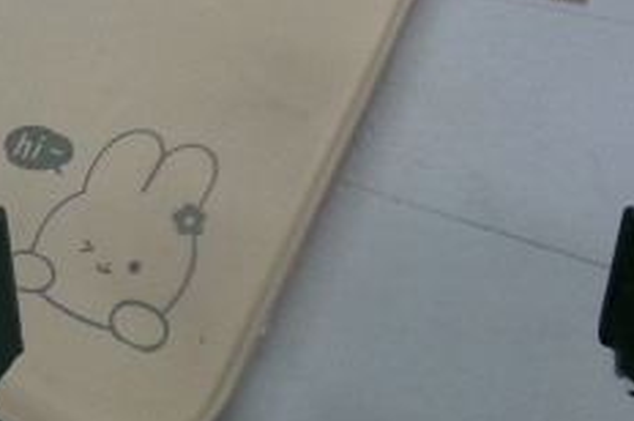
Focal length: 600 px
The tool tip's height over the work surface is 74 millimeters.
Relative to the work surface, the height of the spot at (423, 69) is 0 millimeters.
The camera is 176 millimeters above the work surface.
